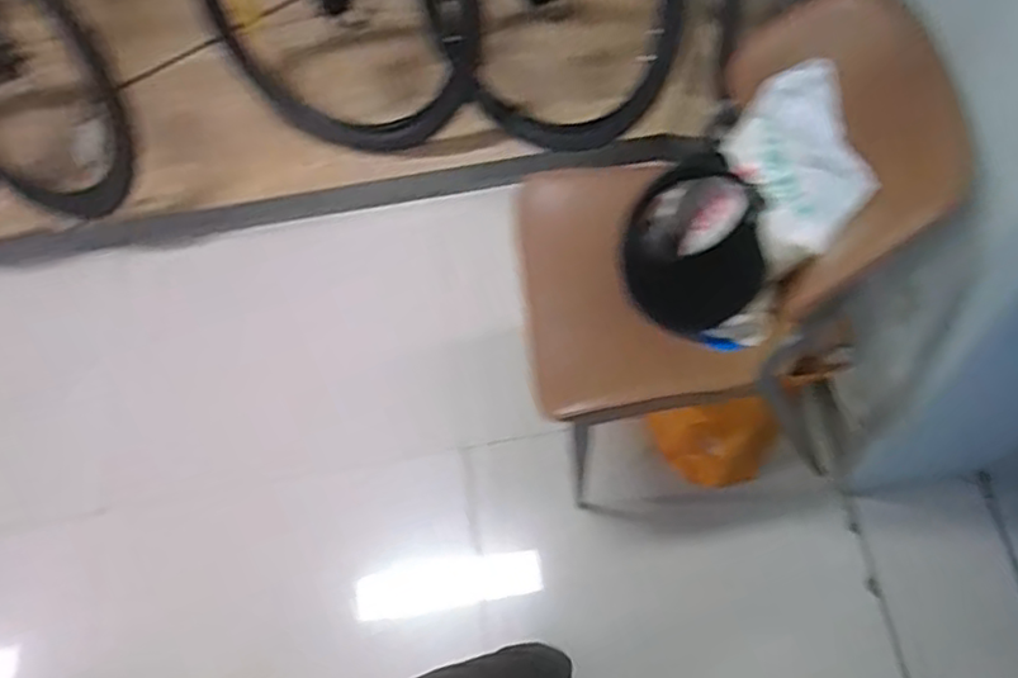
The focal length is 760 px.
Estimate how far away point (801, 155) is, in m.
1.059
